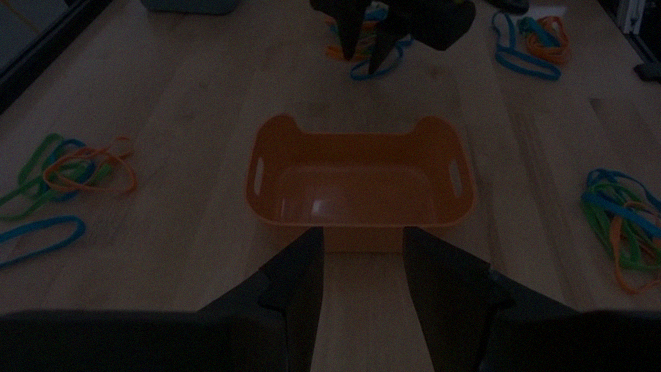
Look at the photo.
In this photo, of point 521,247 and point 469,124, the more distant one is point 469,124.
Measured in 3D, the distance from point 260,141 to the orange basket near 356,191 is 0.091 m.
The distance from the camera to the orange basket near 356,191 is 0.287 m.
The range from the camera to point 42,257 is 0.257 m.
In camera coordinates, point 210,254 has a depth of 0.259 m.
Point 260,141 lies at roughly 0.254 m from the camera.
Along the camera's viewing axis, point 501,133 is 0.333 m out.
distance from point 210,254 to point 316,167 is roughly 0.114 m
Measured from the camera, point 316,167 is 0.299 m away.
